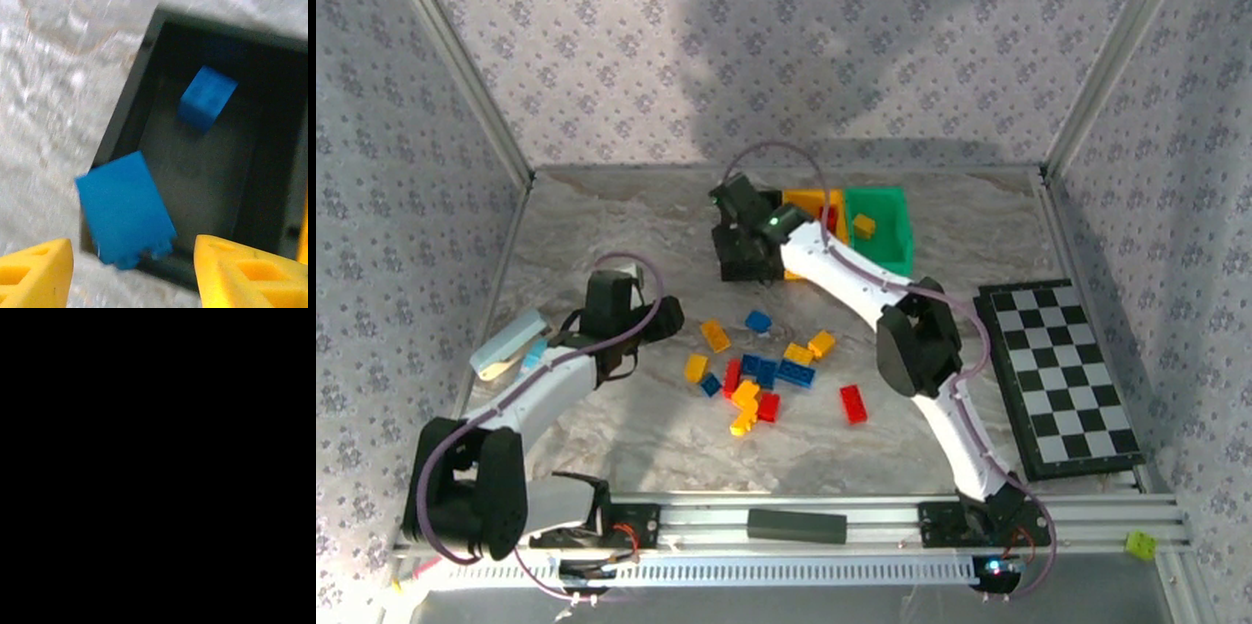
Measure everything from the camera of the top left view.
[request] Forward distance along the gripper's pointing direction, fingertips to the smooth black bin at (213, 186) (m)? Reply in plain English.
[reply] For the fingertips to be even with the smooth black bin at (213, 186), the arm must advance 0.113 m.
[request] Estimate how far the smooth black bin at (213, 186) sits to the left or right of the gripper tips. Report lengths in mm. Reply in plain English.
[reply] Lining my fingers up with the smooth black bin at (213, 186) takes a sideways move of 70 mm to the right.
